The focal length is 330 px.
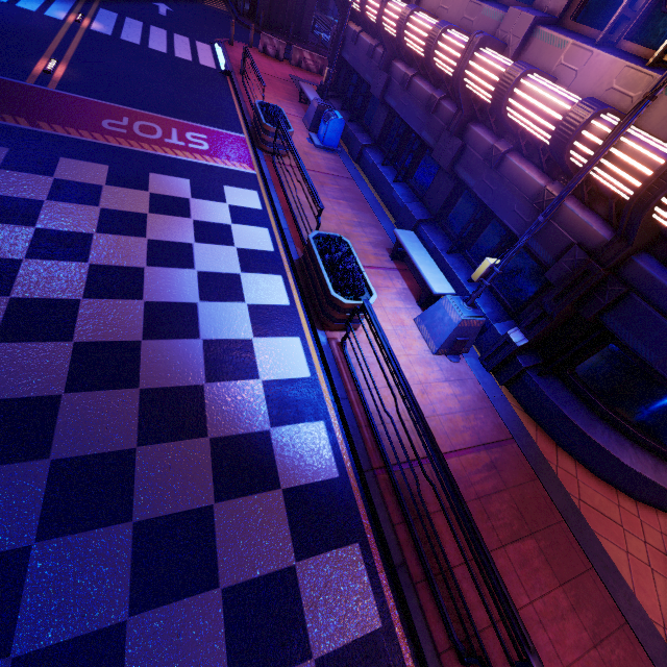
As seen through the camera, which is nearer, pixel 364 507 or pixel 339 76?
pixel 364 507

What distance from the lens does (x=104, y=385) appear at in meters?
4.85

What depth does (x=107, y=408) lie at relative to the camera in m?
4.66

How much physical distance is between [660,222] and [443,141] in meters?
5.76

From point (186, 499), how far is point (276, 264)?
208 inches

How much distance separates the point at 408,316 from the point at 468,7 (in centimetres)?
792

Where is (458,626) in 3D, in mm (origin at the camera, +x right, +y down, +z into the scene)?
(1575, 3711, 4219)

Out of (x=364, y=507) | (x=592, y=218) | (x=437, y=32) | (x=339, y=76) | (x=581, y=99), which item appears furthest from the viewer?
(x=339, y=76)

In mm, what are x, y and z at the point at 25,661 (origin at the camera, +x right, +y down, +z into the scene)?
(-2823, 3004, 3057)

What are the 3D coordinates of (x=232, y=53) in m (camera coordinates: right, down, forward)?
(-5.30, -14.75, 17.58)

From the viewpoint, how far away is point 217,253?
7469 mm

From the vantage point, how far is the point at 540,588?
4887mm

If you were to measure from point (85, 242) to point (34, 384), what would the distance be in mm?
3159

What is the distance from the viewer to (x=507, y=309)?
809cm

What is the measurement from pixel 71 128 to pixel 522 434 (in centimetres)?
1308

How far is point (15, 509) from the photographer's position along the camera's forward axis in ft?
12.1

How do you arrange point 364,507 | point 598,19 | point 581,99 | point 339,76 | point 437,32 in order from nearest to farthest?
point 364,507, point 581,99, point 598,19, point 437,32, point 339,76

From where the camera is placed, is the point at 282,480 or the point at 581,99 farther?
the point at 581,99

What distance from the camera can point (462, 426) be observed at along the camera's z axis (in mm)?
6371

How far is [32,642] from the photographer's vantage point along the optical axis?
3139 mm

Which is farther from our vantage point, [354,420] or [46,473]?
[354,420]

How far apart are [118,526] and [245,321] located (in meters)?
3.69

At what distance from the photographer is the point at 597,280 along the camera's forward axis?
18.6 ft
